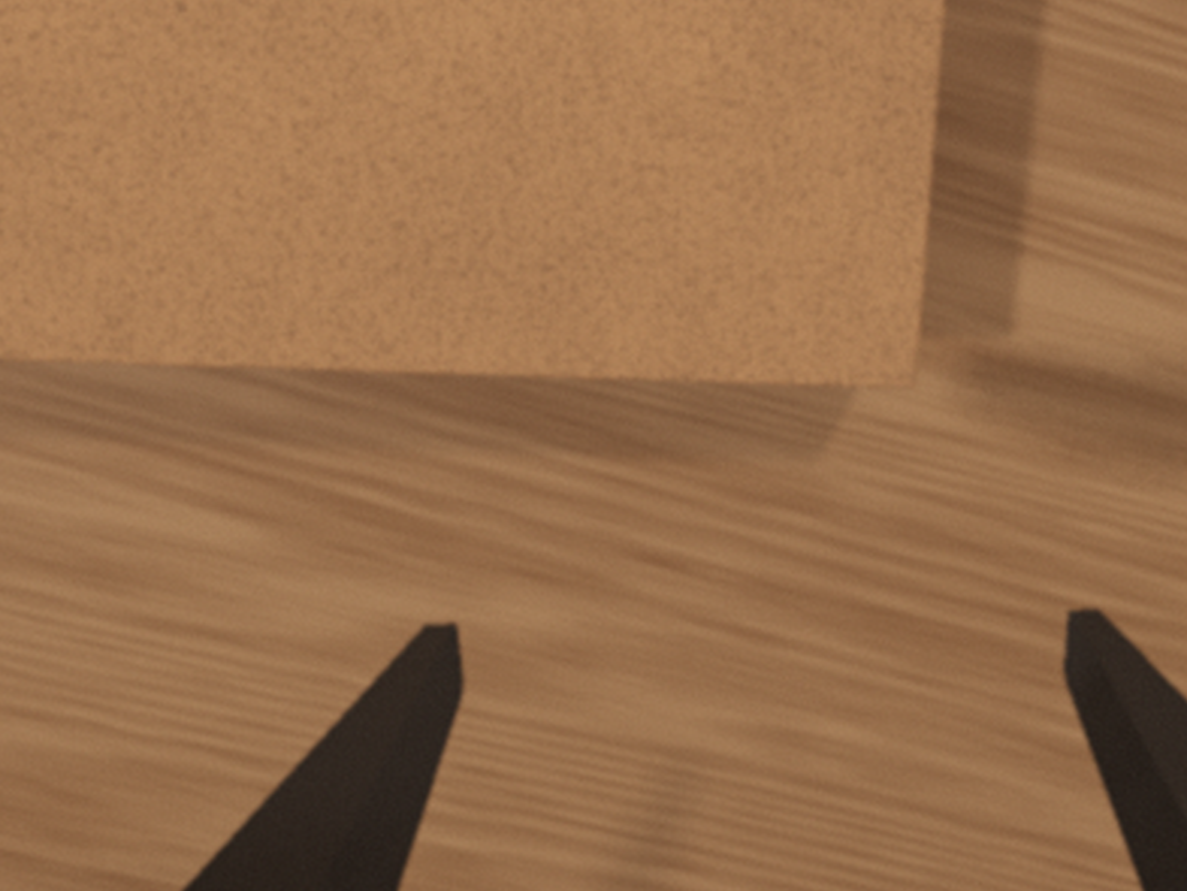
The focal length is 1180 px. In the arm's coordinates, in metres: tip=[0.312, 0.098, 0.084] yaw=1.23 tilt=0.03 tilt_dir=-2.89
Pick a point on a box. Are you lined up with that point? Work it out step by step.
Box: pixel (409, 110)
Where the gripper would land: (766, 331)
Gap right in the picture ≈ -0.070 m
Gap up in the picture ≈ 0.061 m
Picture right, in the arm's axes = (cos(yaw), sin(yaw)) = (cos(1.23), sin(1.23)) = (0.334, 0.942)
Picture up, in the arm's axes = (-sin(yaw), cos(yaw)) = (-0.942, 0.334)
Move = gap right × picture right + gap up × picture up = -0.070 × (0.334, 0.942) + 0.061 × (-0.942, 0.334) = (-0.081, -0.046) m
Target = tip + move = (0.312, 0.098) + (-0.081, -0.046) = (0.231, 0.052) m
Distance to move = √((-0.081)² + (-0.046)²) = 0.093 m
Lined up (within 0.02 m)? 0.093 ≥ 0.02, so no
